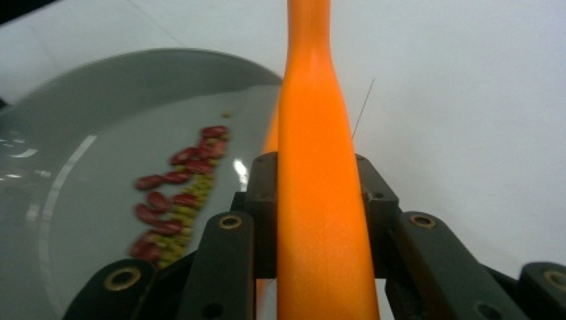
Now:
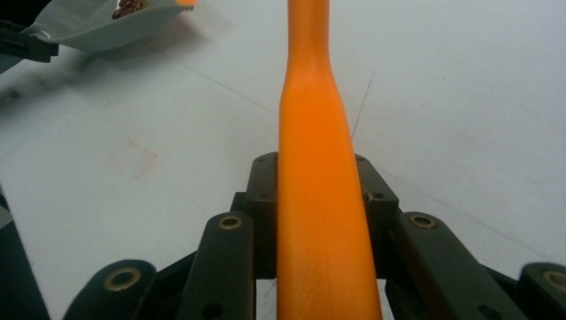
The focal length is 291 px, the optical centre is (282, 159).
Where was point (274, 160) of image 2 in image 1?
on the gripper
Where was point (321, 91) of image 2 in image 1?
moved
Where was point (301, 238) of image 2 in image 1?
moved
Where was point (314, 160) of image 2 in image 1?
moved
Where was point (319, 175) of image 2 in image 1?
moved
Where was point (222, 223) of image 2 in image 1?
on the gripper
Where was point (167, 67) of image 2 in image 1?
[248, 118]
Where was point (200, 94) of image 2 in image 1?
hidden
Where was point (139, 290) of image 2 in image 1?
on the gripper
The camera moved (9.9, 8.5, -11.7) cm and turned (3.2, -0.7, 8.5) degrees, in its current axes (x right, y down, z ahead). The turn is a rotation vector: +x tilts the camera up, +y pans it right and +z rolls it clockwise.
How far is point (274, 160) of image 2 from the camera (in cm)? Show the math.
Same point in image 1: it moves with the camera, so can't triangulate
Depth ≈ 10.4 cm
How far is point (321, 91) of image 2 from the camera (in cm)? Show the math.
Same point in image 1: it moved, so can't triangulate
Depth ≈ 9.6 cm
